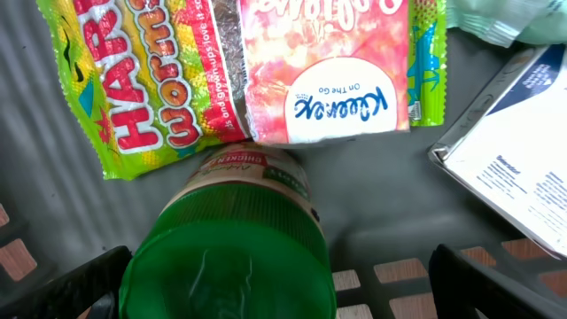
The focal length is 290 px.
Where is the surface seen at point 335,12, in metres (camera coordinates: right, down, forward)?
(0.015, -0.044, 0.086)

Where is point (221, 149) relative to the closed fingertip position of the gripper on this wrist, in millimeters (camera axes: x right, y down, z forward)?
(-29, -39, 44)

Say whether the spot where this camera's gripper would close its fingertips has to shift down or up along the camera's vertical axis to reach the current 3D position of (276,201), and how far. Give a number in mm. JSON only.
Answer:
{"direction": "up", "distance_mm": 21}

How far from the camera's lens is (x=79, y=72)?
0.132 metres

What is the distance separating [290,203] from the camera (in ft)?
0.308

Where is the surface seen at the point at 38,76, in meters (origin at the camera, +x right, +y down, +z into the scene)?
(-0.123, -0.042, 0.142)

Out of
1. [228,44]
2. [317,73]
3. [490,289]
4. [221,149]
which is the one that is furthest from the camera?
[221,149]

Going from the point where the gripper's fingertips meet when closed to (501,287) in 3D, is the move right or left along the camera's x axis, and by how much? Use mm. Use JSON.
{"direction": "right", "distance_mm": 53}

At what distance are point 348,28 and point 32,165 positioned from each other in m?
0.175

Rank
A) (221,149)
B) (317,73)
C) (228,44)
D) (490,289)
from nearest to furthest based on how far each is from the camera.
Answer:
(490,289) < (317,73) < (228,44) < (221,149)

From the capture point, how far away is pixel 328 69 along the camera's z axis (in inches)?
3.53

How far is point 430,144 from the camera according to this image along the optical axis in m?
0.154

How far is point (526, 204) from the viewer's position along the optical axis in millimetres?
135

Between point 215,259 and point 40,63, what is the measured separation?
0.466 feet

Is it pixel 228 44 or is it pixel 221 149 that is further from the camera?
pixel 221 149

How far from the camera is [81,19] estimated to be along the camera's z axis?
118 mm

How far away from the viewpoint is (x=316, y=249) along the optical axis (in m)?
0.083

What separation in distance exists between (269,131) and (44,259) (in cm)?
15.9

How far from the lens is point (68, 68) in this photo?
0.440 ft

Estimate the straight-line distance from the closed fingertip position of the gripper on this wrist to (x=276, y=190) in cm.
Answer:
2.3

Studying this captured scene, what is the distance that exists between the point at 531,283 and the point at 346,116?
0.127 m

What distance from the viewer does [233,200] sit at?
8.5 cm

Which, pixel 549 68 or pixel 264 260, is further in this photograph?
pixel 549 68

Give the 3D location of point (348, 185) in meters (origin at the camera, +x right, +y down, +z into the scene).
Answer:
(0.036, 0.014, 0.161)

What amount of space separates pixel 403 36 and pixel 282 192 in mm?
63

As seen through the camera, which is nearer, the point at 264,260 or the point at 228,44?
the point at 264,260

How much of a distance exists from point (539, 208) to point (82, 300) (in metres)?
0.183
